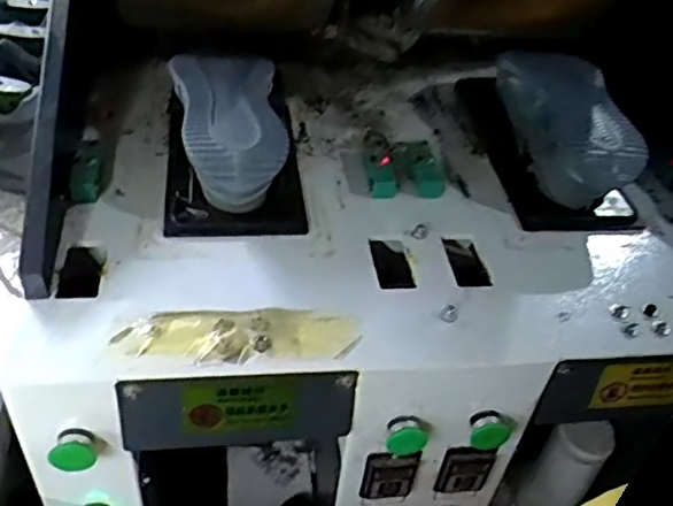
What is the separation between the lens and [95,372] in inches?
22.68

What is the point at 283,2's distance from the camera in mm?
921

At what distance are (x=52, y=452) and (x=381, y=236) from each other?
382 millimetres

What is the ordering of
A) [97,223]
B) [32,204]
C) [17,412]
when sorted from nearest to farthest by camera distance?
1. [17,412]
2. [32,204]
3. [97,223]

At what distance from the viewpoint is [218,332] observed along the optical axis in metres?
0.615

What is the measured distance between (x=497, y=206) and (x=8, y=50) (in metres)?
0.755

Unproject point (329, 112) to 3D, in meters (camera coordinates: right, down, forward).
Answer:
(-0.010, -0.186, 0.912)

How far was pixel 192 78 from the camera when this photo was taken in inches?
30.29

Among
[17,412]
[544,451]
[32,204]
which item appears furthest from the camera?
[544,451]

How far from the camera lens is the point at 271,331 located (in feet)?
2.032

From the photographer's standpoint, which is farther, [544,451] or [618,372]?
[544,451]

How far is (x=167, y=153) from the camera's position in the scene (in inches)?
31.78

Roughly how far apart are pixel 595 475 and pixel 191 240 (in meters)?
0.615

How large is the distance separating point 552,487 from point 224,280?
0.571 metres

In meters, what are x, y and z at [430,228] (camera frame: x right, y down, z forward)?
(0.101, -0.027, 0.746)

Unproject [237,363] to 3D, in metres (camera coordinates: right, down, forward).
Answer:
(-0.086, 0.096, 0.596)

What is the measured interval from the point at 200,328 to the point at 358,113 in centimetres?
42.3

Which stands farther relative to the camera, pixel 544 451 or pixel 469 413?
pixel 544 451

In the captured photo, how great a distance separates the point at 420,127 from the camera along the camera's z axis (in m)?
0.917

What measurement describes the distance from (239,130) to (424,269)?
23.6cm

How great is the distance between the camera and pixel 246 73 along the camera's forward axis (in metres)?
0.817

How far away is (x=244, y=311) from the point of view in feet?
2.118
